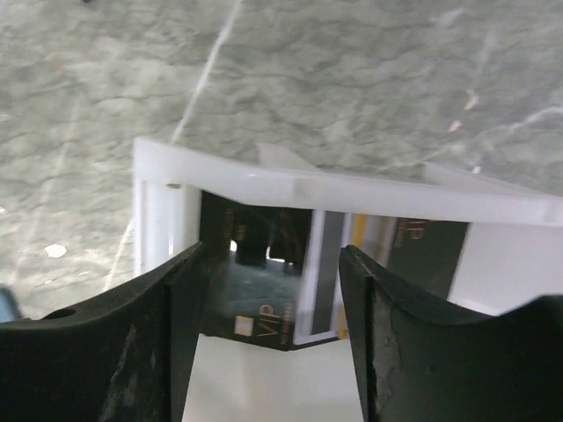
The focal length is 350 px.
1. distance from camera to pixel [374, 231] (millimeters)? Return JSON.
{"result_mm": 178}
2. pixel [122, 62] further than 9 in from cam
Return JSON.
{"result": false}
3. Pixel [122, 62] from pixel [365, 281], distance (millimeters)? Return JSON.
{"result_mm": 136}
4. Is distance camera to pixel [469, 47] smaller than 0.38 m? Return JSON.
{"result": true}
